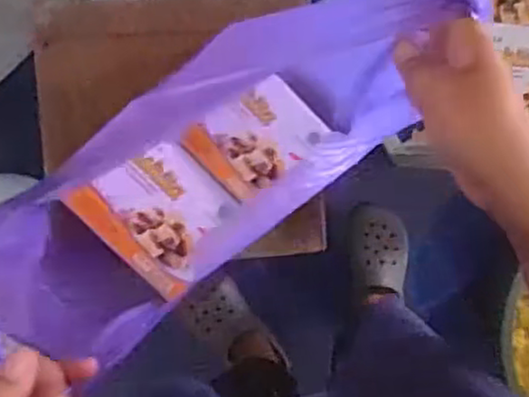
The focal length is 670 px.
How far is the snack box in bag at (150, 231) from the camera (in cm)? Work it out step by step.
Edges: (74, 188), (183, 292)
Physical span ≈ 14.3 cm
Apparent span = sqrt((183 - 74)^2 + (292 - 188)^2) = 151 px
Distance from the camera = focal length * physical span / apparent span = 670 * 14.3 / 151 = 63.5 cm
